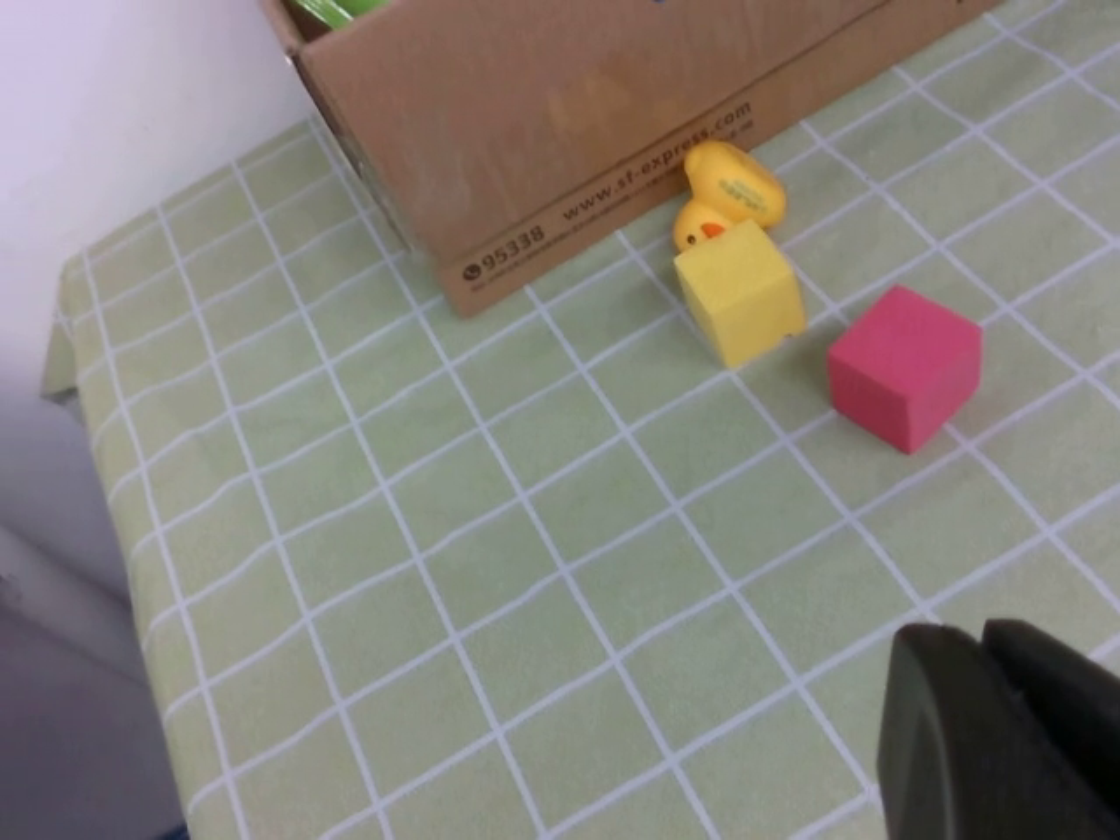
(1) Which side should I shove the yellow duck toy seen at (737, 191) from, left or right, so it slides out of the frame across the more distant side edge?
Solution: right
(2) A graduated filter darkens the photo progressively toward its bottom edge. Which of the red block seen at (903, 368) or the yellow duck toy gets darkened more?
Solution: the red block
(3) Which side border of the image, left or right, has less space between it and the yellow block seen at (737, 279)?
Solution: right
